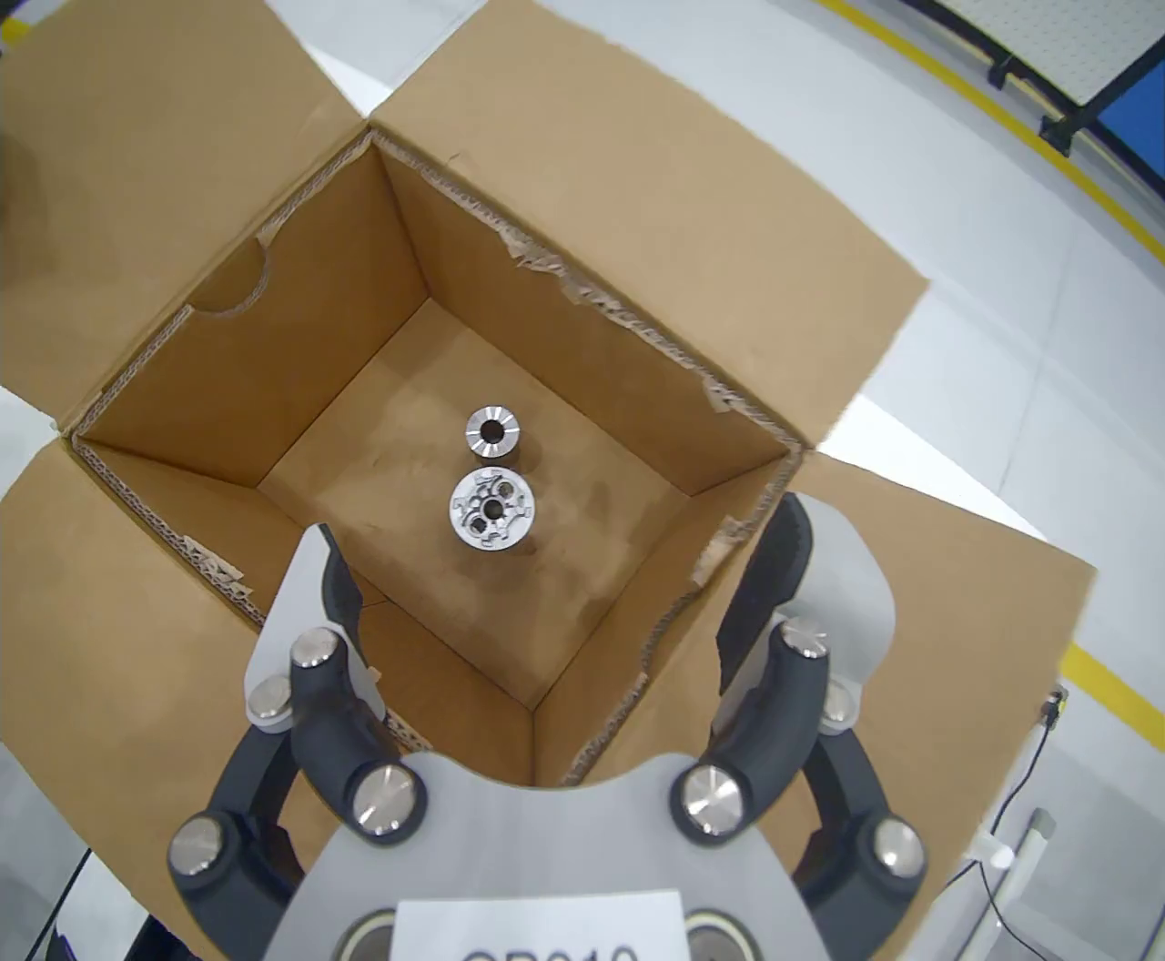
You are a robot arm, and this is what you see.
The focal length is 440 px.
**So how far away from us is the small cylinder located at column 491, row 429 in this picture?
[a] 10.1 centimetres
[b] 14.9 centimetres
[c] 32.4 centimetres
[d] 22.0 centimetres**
c

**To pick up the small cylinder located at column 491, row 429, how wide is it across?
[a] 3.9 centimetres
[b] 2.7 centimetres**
a

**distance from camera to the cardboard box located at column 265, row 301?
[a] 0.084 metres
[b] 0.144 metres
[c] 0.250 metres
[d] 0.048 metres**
c

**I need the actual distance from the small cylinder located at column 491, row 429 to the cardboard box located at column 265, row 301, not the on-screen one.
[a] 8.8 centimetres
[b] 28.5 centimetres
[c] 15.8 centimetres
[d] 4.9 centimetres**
c

